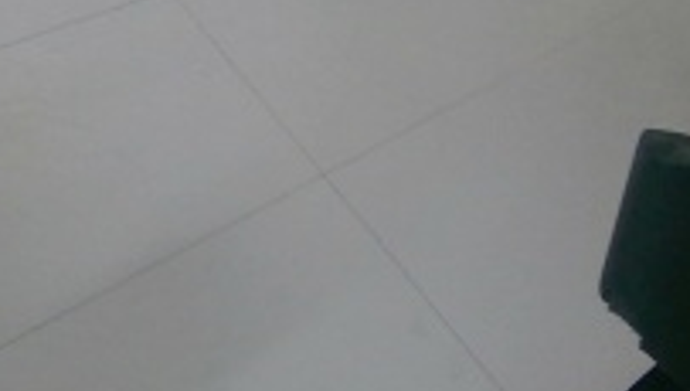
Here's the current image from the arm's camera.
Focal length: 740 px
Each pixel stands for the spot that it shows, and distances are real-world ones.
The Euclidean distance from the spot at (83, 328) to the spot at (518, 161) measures 6.6 inches.
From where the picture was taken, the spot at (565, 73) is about 12.6 inches away.
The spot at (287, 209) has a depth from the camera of 9.3 inches.
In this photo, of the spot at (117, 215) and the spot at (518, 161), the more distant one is the spot at (518, 161).
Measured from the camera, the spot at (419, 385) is 8.7 inches away.
